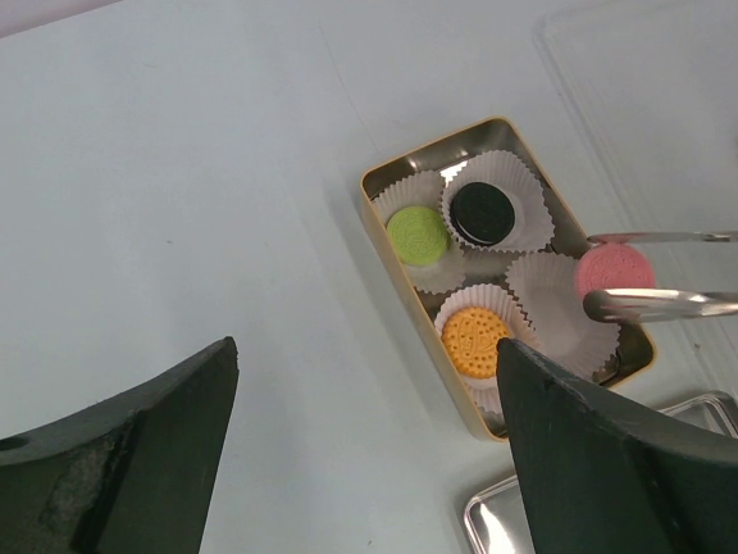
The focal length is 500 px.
> Depth reading at the tan box, in centimetres? Use a full sentence.
From the viewpoint of this photo, the tan box is 34.7cm away.
> The black cookie at pixel <482, 212> width, in centimetres? Use a full sentence.
A grasp on the black cookie at pixel <482, 212> requires a jaw opening of about 4.4cm.
> checking depth order, the green cookie at pixel <419, 235> or the pink cookie at pixel <613, 264> nearer the camera? Use a full sentence.
Between the green cookie at pixel <419, 235> and the pink cookie at pixel <613, 264>, the one more in the foreground is the pink cookie.
> Please report the distance between the lens and the orange cookie at pixel <473, 331>. Answer in centimetres. Use a full sentence.
In camera coordinates, the orange cookie at pixel <473, 331> has a depth of 32.8cm.
